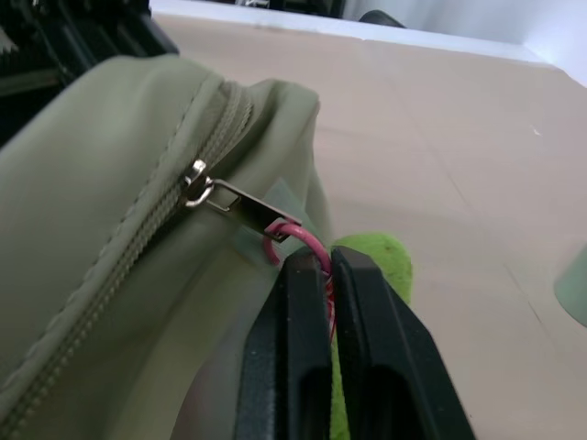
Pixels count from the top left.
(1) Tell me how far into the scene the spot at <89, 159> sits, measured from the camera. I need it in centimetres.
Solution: about 6.9 cm
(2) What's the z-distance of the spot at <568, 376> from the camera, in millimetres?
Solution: about 210 mm
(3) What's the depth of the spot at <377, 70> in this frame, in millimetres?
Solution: about 516 mm
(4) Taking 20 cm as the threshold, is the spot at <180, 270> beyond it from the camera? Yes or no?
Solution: no
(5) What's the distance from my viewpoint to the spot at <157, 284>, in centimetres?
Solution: about 8.4 cm
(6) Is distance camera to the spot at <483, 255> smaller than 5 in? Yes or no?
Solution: no
